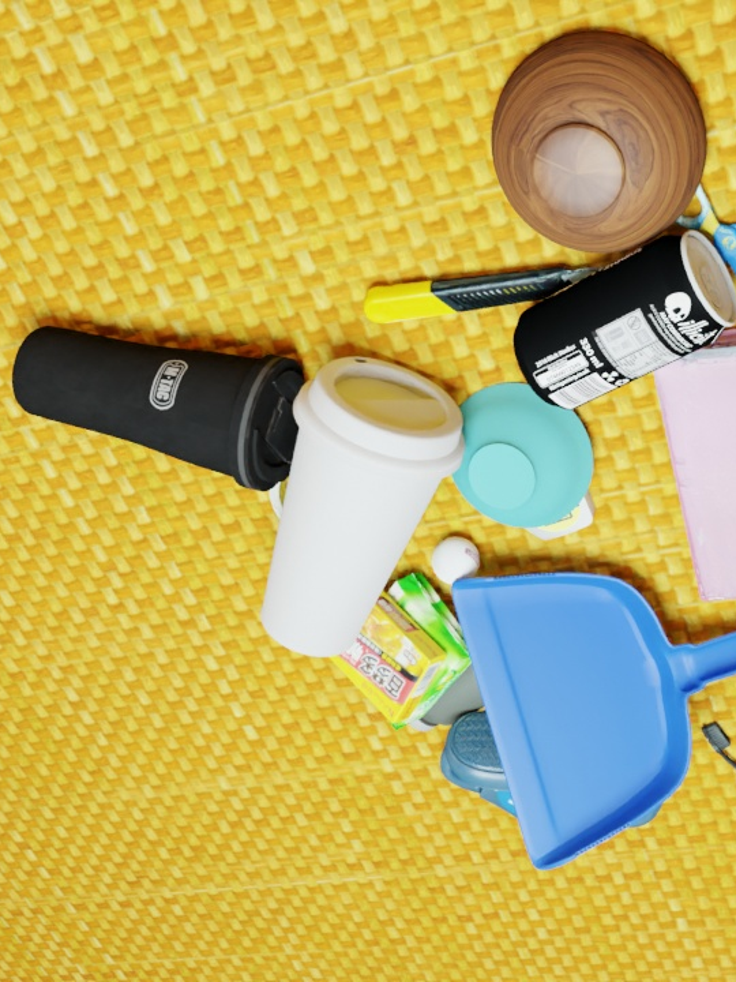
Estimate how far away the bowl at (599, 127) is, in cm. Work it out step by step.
Edge pixels: (599, 29), (599, 253)
True size parallel to the image plane ≈ 14.6 cm
Size in the image = 253 − 29 = 224 px
Focal length ≈ 1250 px
Depth = focal length × true size ÷ size in the image = 1250 × 14.6 ÷ 224 = 81.5 cm
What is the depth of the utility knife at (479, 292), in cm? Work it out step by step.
Edge pixels: (365, 298), (594, 272)
True size parallel to the image plane ≈ 16.9 cm
Size in the image = √((594 − 365)² + (298 − 272)²) = 230 px
Depth = focal length × true size ÷ size in the image = 1250 × 16.9 ÷ 230 = 91.8 cm
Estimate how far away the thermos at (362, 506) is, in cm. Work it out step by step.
Edge pixels: (380, 359), (332, 657)
True size parallel to the image plane ≈ 23.5 cm
Size in the image = √((380 − 332)² + (657 − 359)²) = 302 px
Depth = focal length × true size ÷ size in the image = 1250 × 23.5 ÷ 302 = 97.3 cm
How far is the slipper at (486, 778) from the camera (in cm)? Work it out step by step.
Edge pixels: (448, 729), (642, 826)
True size parallel to the image plane ≈ 20.3 cm
Size in the image = √((642 − 448)² + (826 − 729)²) = 217 px
Depth = focal length × true size ÷ size in the image = 1250 × 20.3 ÷ 217 = 116.9 cm
